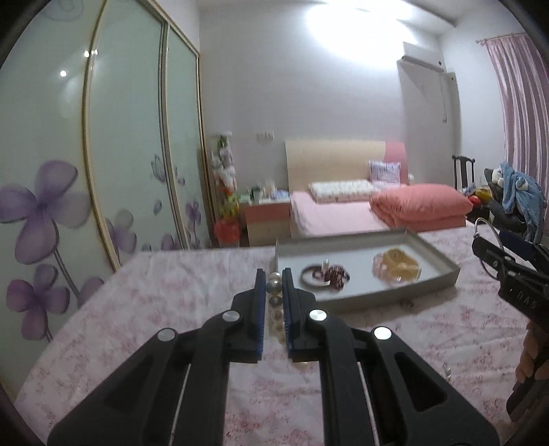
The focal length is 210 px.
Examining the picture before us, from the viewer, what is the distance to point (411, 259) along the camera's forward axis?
0.319m

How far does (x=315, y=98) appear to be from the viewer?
1986 mm

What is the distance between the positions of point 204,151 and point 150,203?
1176 millimetres

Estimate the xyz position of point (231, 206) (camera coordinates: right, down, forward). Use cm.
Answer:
(-43.7, -17.8, 211.4)

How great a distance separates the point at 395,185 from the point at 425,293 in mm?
2126

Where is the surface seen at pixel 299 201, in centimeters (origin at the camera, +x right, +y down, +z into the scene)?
(23.3, -20.3, 193.7)

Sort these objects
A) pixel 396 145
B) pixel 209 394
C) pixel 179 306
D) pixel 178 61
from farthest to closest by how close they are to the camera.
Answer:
pixel 396 145
pixel 178 61
pixel 179 306
pixel 209 394

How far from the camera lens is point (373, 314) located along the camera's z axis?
258mm

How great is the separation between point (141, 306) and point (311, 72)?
2507 mm

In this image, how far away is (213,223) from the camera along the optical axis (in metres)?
2.261

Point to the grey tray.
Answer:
(436, 274)

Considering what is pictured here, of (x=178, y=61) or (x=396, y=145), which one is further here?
(x=396, y=145)

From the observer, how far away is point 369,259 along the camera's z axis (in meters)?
0.397

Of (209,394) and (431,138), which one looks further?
(431,138)

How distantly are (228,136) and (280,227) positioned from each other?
108.1cm

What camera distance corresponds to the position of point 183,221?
62.00 inches

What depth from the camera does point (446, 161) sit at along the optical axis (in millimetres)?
2164

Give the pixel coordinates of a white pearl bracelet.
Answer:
(274, 302)

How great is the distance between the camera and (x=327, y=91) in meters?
1.956
